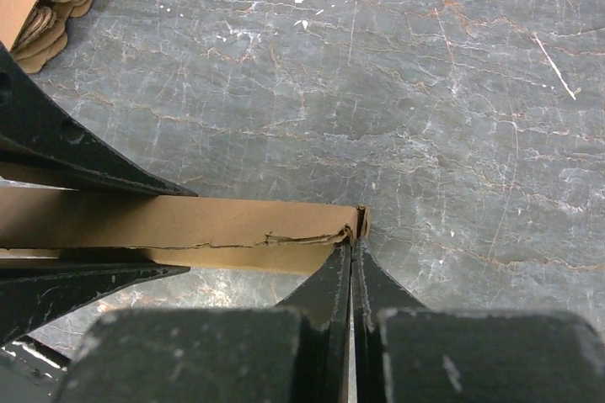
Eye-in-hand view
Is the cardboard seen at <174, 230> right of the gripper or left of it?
Left.

